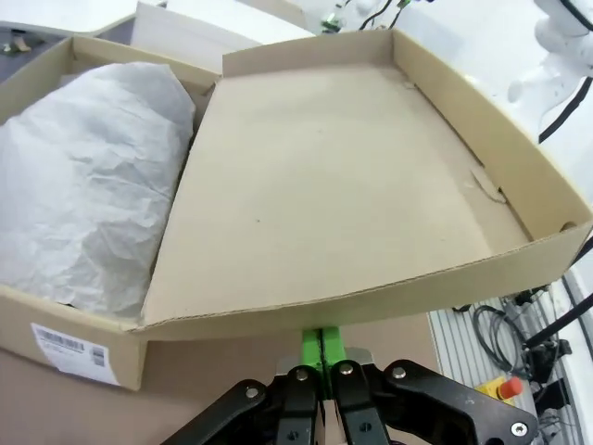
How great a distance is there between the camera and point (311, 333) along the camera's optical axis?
12.9cm

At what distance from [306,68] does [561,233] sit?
13.49 inches

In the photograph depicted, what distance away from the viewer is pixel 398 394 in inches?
3.41

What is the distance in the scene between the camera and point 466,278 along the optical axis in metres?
0.115

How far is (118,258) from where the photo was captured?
21.8cm

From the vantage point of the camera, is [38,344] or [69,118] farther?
[69,118]

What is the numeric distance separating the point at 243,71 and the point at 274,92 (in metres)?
0.079

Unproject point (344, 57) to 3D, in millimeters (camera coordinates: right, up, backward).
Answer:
(54, 204, -364)

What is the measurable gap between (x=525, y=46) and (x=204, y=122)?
1860 millimetres

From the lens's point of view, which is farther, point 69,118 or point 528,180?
point 69,118

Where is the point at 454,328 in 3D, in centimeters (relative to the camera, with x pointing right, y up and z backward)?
(35.2, -22.7, -68.5)

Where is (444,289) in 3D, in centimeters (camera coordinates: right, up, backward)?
(5.6, -2.3, -11.9)

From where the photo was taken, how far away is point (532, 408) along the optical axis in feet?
1.988

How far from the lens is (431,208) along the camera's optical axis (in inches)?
7.33

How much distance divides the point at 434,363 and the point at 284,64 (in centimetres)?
41.9

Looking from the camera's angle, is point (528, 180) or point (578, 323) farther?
point (578, 323)

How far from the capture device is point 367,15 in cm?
204.2

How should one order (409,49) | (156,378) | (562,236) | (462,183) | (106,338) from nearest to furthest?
(562,236)
(106,338)
(462,183)
(156,378)
(409,49)

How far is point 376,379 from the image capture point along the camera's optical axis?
0.096 m

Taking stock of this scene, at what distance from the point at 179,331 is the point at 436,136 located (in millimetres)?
222

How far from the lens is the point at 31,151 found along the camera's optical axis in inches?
7.94

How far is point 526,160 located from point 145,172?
0.966 feet

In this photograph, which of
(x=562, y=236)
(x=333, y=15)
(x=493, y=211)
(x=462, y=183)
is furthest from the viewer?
(x=333, y=15)
